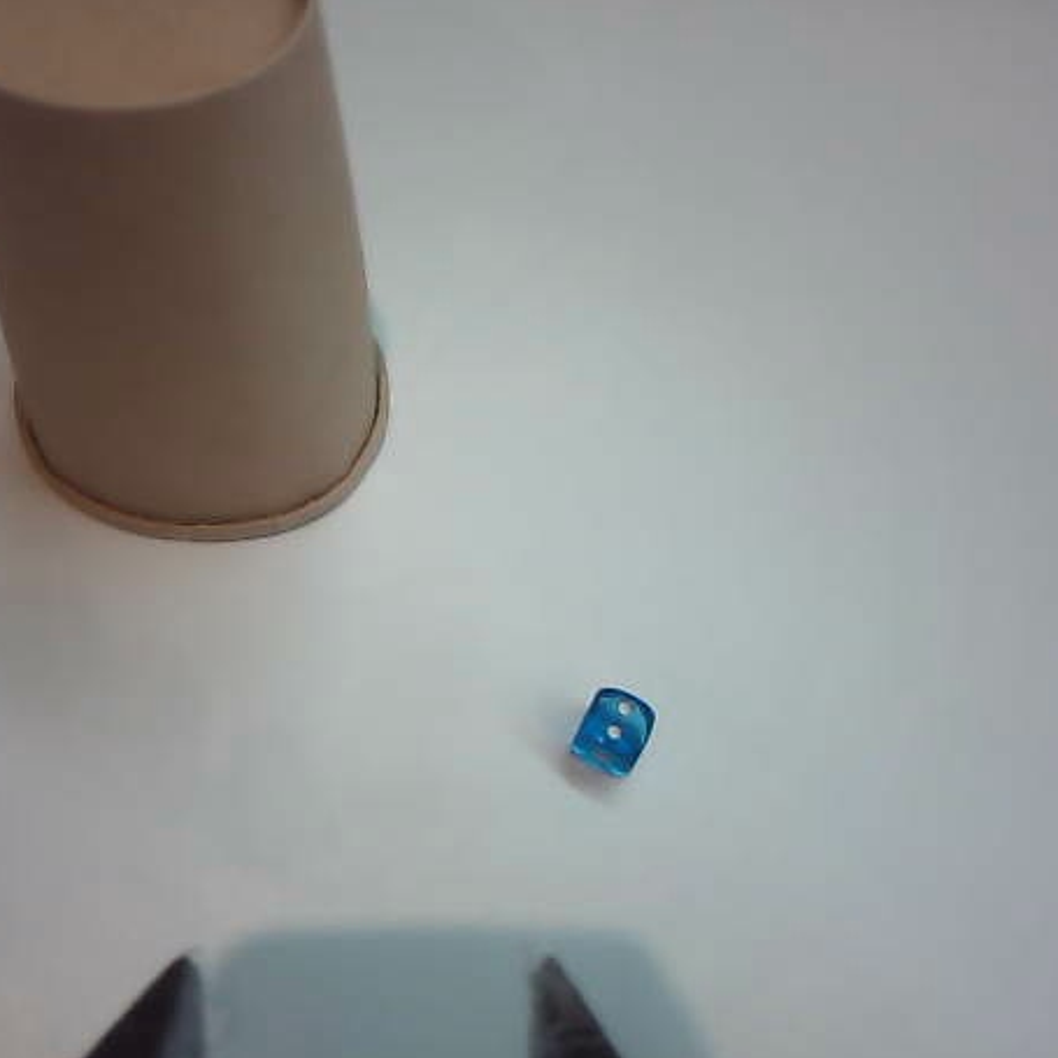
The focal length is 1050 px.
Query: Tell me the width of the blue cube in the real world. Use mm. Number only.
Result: 11
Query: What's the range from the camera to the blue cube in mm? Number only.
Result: 186
